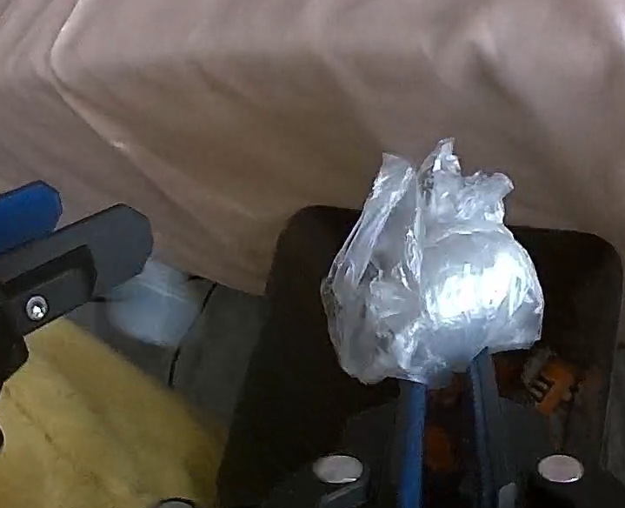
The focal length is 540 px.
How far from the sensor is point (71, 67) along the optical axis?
0.217 meters

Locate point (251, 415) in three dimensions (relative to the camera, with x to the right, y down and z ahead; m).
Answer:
(-0.036, 0.088, 0.288)

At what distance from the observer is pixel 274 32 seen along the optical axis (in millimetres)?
156

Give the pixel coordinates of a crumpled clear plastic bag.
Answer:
(438, 290)

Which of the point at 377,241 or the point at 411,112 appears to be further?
the point at 411,112

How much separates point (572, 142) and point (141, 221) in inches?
4.51

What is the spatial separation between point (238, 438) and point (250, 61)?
205 millimetres

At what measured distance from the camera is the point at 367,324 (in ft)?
0.383

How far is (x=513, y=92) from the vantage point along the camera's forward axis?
0.408 feet

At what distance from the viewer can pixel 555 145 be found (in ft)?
0.436

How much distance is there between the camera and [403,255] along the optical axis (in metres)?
0.112

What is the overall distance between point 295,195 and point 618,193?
6.58 inches

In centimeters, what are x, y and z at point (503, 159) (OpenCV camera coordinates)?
(5.7, -2.9, 15.2)

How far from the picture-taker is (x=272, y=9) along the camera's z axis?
6.35 inches

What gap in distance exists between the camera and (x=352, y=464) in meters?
0.078

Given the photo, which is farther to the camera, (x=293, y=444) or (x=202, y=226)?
(x=202, y=226)

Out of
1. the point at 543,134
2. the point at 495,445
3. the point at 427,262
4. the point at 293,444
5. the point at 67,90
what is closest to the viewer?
the point at 495,445

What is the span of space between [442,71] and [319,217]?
6.91 inches
